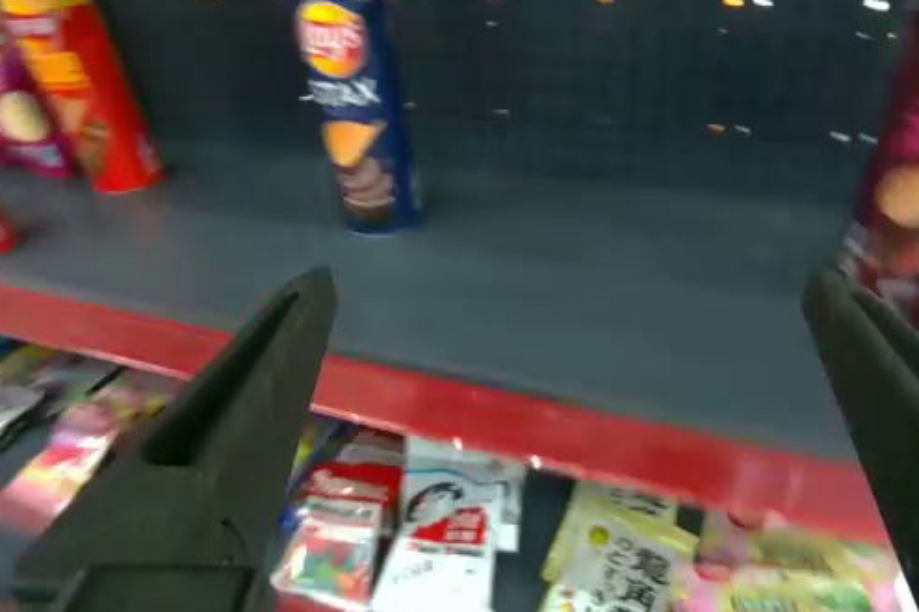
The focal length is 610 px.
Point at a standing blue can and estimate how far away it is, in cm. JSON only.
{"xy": [355, 104], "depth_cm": 44.8}
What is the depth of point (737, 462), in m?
0.330
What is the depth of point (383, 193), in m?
0.496
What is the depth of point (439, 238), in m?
0.516
